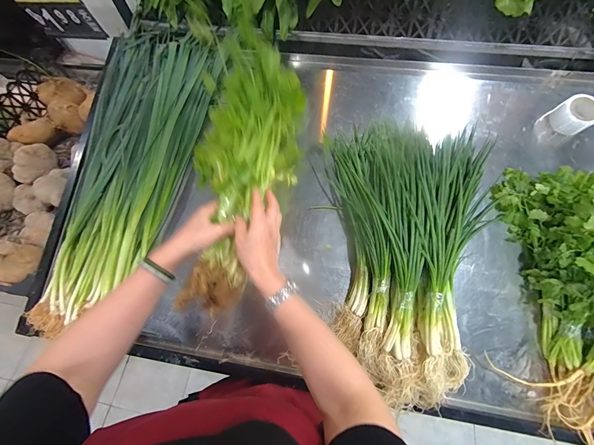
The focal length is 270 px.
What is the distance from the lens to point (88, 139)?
59.9 centimetres

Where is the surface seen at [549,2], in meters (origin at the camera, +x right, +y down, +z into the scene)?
(0.545, -0.474, 0.576)

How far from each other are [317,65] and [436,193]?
0.392m

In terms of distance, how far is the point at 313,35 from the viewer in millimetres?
653

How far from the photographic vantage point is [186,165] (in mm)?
607

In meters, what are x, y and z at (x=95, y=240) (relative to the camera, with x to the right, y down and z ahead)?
(-0.405, 0.036, 0.537)

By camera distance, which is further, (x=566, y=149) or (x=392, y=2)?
(x=392, y=2)

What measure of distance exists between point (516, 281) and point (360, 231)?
0.310m

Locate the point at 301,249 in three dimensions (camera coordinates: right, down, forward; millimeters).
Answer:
(10, 55, 556)

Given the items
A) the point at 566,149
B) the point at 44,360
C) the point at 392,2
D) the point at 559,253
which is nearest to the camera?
the point at 44,360

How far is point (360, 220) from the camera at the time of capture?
0.512m

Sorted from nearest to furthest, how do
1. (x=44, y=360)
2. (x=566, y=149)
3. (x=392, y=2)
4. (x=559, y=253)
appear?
1. (x=44, y=360)
2. (x=559, y=253)
3. (x=566, y=149)
4. (x=392, y=2)

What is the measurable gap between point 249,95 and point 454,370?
587mm

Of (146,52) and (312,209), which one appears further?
(146,52)

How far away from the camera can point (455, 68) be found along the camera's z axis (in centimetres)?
61.7

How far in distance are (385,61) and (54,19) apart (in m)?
0.829

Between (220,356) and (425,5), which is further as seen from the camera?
(425,5)

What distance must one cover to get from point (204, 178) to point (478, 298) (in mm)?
582

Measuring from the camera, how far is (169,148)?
583mm

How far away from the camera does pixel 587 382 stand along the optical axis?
17.29 inches

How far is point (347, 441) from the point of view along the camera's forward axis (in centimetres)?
25.2

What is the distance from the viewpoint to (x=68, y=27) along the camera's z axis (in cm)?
68.7

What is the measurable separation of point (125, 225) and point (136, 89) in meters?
0.323
